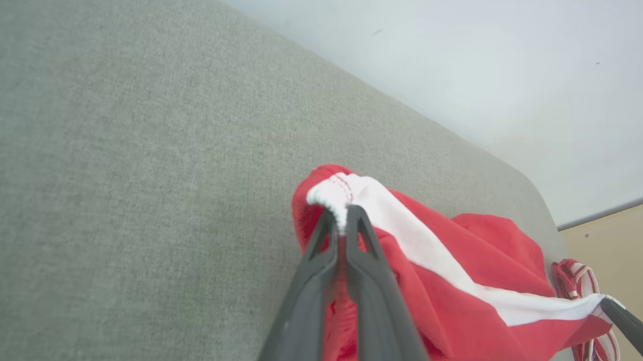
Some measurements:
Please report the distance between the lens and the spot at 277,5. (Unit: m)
0.444
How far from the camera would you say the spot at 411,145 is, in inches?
14.0
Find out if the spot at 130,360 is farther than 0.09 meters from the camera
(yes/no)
Yes.
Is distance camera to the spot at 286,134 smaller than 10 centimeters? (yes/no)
No.
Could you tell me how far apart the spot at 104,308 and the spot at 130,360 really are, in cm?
2.5
